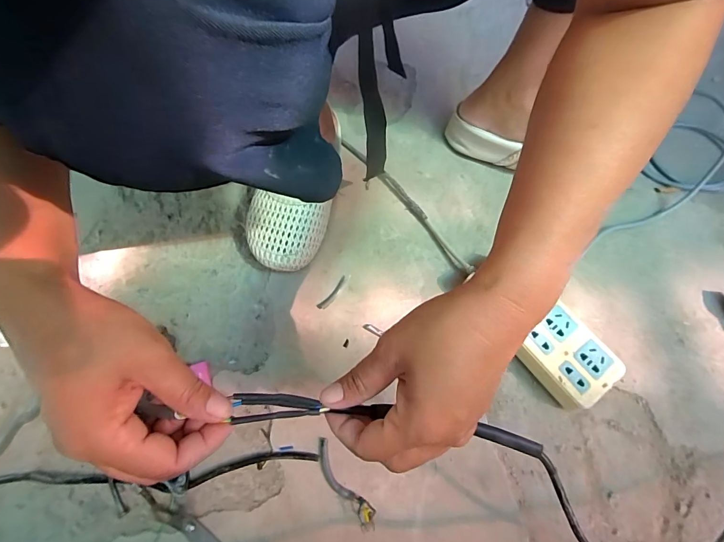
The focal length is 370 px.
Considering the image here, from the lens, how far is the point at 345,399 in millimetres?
235

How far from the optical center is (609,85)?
0.667 feet

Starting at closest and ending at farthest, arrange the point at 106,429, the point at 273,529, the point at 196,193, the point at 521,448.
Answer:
the point at 106,429
the point at 521,448
the point at 273,529
the point at 196,193

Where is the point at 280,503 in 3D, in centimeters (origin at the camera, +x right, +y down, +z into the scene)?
(-8.3, 23.8, 37.8)

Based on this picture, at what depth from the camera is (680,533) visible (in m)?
0.373

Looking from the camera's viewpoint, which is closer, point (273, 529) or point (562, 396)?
point (273, 529)

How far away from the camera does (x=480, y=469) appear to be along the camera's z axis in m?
0.388

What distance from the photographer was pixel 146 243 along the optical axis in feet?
1.700

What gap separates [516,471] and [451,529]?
9.2cm

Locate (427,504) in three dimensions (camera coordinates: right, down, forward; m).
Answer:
(0.067, 0.238, 0.377)

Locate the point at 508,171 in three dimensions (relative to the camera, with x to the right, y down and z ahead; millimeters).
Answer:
(217, -148, 553)

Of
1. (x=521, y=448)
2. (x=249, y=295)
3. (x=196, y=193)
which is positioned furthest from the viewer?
(x=196, y=193)

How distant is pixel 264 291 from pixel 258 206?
109 millimetres

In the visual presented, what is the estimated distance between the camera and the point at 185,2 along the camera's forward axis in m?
0.118

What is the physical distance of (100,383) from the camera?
190 millimetres

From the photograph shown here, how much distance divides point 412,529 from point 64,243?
15.22 inches

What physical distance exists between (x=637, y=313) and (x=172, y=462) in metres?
0.533

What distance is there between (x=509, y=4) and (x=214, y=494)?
36.54 inches

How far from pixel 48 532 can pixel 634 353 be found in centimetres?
67.1

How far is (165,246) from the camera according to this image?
516 mm

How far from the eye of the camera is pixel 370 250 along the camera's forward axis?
49.6 centimetres

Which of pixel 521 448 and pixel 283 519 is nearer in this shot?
pixel 521 448

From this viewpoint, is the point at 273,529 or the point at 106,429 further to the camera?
the point at 273,529
